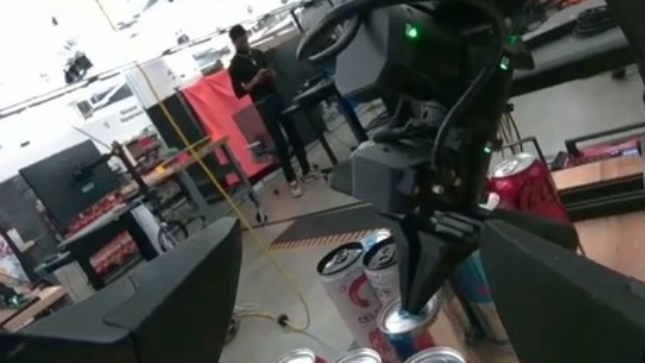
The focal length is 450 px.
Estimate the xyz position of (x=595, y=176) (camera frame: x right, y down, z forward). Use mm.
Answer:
(446, -9, 736)

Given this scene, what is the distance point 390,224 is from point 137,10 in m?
5.17

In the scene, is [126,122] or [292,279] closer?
[292,279]

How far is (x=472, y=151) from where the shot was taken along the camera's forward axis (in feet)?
1.03

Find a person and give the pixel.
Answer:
[250, 77]

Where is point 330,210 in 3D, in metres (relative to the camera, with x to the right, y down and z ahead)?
(0.067, 0.245, 3.989)

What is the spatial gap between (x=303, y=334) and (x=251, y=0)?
4086 mm

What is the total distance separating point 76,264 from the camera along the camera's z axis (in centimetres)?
310.8

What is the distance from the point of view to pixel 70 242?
9.522 ft

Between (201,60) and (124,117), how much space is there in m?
1.05

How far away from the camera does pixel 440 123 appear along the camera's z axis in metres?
0.32

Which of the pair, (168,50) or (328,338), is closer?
(328,338)

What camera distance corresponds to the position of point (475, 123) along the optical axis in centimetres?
30.9

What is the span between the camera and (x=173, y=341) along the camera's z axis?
0.227 ft

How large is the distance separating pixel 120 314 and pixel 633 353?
70 mm

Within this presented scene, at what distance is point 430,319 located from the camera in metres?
0.36

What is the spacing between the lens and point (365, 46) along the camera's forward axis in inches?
10.94

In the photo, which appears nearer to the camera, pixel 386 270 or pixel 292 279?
pixel 386 270

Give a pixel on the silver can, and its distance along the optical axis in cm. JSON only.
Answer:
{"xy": [401, 326], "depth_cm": 36.0}
